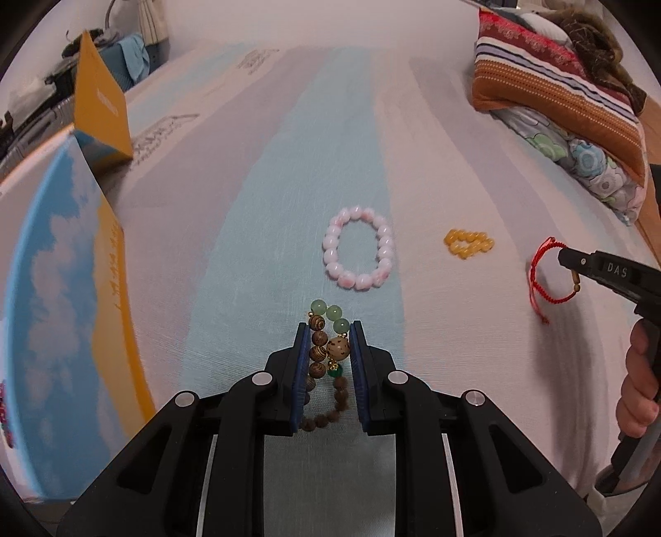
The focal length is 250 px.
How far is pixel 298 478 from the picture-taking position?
0.11m

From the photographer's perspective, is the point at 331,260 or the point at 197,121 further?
the point at 197,121

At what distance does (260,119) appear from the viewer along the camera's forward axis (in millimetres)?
340

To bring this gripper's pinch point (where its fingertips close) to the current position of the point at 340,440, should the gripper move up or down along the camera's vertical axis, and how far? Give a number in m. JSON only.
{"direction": "down", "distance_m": 0.065}

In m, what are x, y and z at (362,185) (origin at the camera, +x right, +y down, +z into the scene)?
(0.035, -0.088, 0.250)

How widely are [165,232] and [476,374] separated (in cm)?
28.1

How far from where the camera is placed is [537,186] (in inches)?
13.25

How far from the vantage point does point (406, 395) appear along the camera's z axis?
67mm

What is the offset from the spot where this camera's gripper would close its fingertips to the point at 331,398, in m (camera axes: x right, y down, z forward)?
(0.002, 0.041, 0.008)

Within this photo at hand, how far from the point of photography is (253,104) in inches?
15.13

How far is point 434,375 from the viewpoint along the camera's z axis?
0.490 ft

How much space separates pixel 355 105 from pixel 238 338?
1.473 feet

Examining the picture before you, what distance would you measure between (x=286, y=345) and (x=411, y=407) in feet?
0.34

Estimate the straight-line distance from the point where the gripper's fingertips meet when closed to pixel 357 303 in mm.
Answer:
50

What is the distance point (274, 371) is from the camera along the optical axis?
84 mm

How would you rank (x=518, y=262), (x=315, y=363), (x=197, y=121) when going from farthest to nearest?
(x=197, y=121), (x=518, y=262), (x=315, y=363)

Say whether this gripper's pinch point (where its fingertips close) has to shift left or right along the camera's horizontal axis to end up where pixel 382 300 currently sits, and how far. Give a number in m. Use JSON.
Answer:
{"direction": "right", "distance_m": 0.039}

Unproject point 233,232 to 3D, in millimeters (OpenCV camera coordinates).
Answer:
(-79, -33, 200)

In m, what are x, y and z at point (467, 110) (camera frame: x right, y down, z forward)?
(0.390, -0.450, 0.526)

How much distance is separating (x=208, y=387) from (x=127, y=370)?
5.6 centimetres

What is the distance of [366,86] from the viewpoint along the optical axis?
0.49m

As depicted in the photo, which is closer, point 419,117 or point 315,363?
point 315,363

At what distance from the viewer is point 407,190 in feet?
0.83

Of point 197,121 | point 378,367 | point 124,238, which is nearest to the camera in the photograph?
point 378,367

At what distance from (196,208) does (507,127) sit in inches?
32.99

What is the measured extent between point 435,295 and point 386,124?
1.041 ft

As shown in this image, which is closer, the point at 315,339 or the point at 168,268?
the point at 315,339
